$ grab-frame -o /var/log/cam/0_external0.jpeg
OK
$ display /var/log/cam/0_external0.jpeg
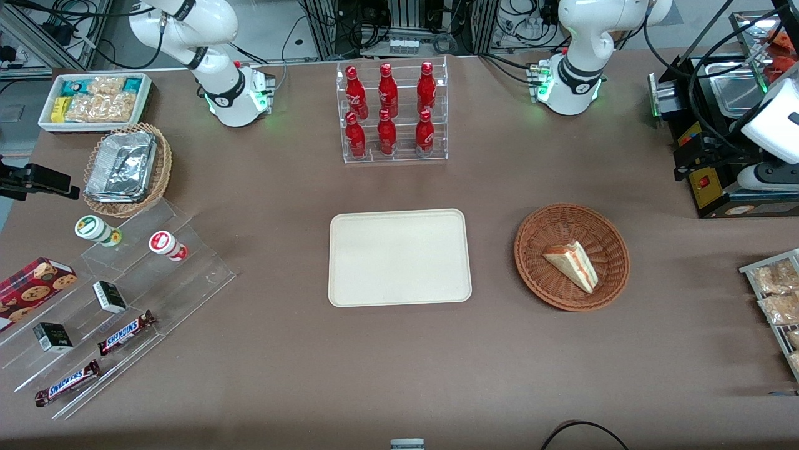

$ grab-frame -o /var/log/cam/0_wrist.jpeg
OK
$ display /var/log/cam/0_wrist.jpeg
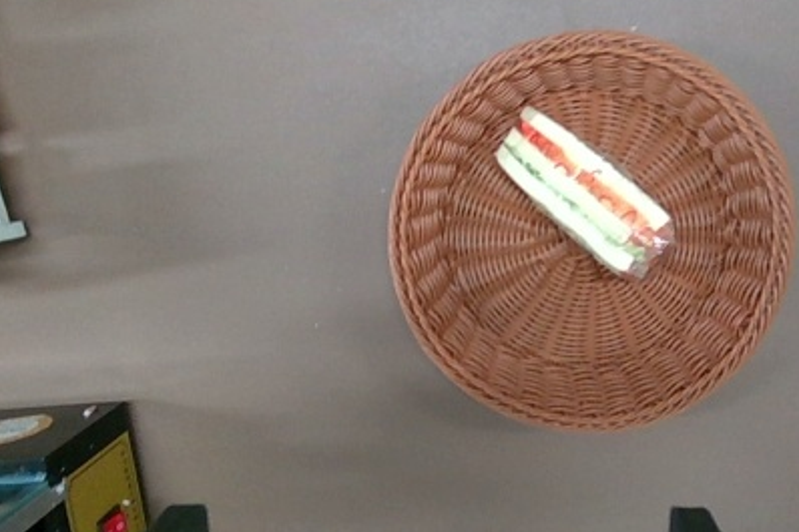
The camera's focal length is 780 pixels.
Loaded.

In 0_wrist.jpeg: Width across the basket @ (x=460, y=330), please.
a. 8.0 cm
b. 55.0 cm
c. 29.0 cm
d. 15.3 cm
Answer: c
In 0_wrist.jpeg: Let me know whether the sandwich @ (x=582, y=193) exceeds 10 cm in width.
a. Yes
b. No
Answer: b
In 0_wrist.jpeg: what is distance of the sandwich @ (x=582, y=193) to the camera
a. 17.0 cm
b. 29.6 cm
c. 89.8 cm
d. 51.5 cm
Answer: d
